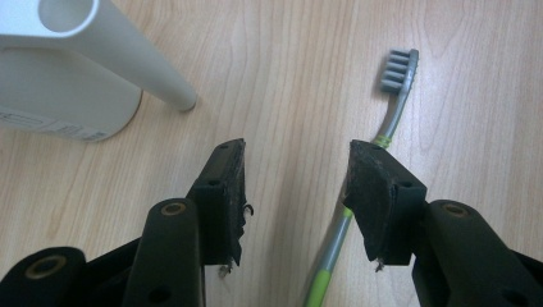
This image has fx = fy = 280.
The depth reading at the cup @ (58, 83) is 12.4 centimeters.
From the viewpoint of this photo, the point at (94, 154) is 18.6 centimeters away.
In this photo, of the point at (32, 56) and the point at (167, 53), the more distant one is the point at (167, 53).
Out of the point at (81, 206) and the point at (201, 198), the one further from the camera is the point at (81, 206).
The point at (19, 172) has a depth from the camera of 19.1 centimeters.
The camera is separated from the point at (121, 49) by 10.4 centimeters.
